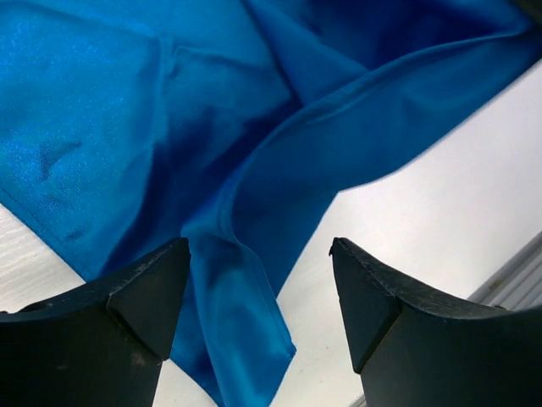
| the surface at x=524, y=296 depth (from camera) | 0.474m. |
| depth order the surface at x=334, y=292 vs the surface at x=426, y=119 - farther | The surface at x=334, y=292. |
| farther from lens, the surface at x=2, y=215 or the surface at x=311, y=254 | The surface at x=311, y=254. |
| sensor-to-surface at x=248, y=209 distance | 0.213m. |
